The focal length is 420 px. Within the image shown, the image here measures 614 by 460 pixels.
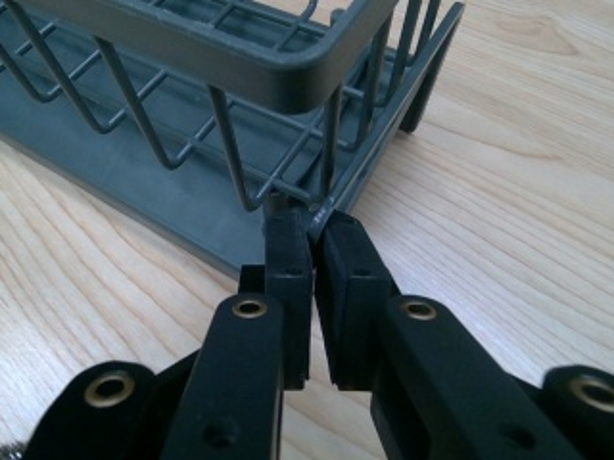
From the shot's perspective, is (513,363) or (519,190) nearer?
(513,363)

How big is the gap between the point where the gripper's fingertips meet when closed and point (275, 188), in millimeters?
29

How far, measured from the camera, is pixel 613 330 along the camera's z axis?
0.141 m

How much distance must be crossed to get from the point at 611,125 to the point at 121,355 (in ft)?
0.688

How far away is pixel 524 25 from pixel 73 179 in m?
0.218

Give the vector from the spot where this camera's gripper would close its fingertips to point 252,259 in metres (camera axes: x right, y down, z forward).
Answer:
(-0.017, 0.003, 0.017)

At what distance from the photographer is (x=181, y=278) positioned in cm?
14.8

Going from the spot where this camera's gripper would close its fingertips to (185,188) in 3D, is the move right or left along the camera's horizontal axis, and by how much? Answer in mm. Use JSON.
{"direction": "left", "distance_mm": 44}

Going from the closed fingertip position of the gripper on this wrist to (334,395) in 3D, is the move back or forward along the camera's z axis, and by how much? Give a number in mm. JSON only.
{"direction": "forward", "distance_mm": 18}

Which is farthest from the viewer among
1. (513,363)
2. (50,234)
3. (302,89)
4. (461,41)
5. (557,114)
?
(461,41)

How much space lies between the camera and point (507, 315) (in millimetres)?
143

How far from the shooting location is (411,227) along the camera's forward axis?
0.158 meters

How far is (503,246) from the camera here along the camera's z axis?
15.4 centimetres

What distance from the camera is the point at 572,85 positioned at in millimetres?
190

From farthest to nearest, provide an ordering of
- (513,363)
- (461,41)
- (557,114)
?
(461,41) > (557,114) > (513,363)

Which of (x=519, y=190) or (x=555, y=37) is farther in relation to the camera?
(x=555, y=37)

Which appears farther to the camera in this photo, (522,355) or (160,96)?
(160,96)

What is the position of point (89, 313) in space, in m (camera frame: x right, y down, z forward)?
(-0.077, 0.030, 0.142)

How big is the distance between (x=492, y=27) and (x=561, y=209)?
0.335 feet

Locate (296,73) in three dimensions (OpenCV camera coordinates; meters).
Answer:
(-0.002, -0.023, 0.062)

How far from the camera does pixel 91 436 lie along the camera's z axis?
4.8 cm

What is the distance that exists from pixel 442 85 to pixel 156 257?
144 mm

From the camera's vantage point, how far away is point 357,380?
80 millimetres

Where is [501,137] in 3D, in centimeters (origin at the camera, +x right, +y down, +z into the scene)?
(7.9, -3.8, 17.7)

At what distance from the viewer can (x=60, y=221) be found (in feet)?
0.521

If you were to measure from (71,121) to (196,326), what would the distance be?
0.102 m

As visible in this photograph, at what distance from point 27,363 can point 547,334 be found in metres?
0.172
